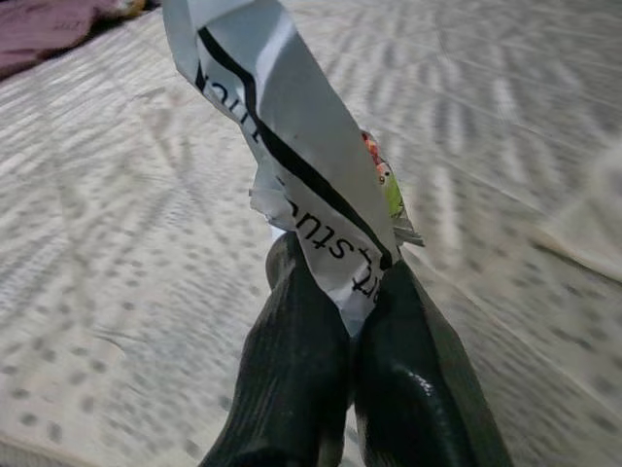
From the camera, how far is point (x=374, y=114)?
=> Depth: 39.9 centimetres.
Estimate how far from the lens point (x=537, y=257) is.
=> 23.6 centimetres from the camera.
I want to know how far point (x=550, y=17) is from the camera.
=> Close to 59.8 centimetres.
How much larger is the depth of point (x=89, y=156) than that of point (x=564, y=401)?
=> About 21.9 centimetres further away.
